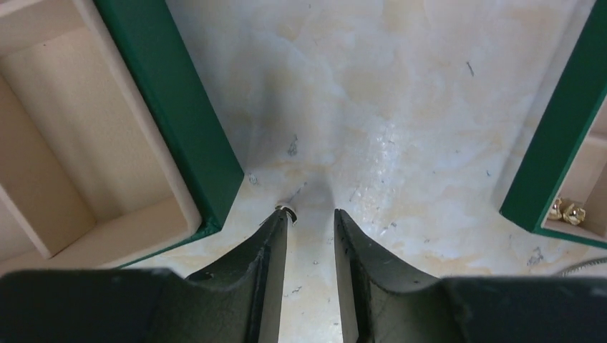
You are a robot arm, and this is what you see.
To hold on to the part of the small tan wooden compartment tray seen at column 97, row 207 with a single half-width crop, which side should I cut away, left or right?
Right.
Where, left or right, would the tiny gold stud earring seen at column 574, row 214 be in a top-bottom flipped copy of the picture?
Right.
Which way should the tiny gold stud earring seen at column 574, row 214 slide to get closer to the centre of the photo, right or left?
Left.
